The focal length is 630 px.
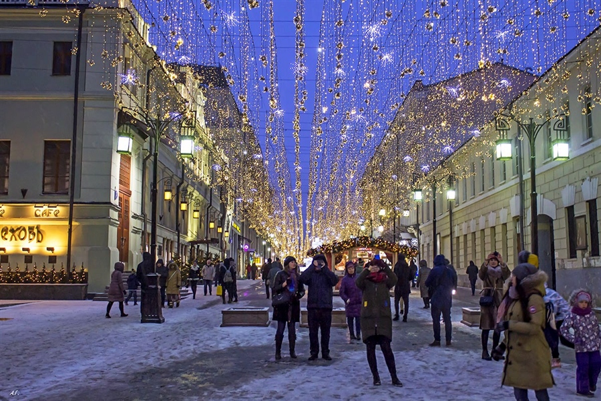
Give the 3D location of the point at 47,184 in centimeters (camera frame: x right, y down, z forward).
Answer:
(-1233, -77, 3072)

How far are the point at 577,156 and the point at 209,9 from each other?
53.0ft

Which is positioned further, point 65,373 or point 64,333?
point 64,333

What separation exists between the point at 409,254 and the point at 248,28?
17.4 meters

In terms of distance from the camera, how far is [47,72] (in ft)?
102

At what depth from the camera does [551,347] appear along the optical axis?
10.1 m

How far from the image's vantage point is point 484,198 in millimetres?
37156

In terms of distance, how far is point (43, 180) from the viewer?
101 ft

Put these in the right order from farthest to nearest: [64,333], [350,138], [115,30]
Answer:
[350,138]
[115,30]
[64,333]

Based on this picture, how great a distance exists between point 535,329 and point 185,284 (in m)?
33.7

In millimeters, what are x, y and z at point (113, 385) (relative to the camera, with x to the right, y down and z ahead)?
(-2623, 2595, 8820)

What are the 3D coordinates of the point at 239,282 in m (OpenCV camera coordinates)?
(-5.41, 7.24, 55.72)

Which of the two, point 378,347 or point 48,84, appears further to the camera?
point 48,84

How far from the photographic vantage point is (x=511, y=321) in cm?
600

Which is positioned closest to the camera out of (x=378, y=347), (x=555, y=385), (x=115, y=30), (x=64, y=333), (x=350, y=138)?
(x=555, y=385)

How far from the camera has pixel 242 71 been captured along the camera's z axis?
24.7m

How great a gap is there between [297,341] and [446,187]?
3437 cm

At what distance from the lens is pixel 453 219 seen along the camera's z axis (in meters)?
46.6

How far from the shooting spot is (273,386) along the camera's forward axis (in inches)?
341

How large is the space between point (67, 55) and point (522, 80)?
88.6ft

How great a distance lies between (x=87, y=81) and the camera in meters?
30.9

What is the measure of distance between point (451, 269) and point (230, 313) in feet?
20.1
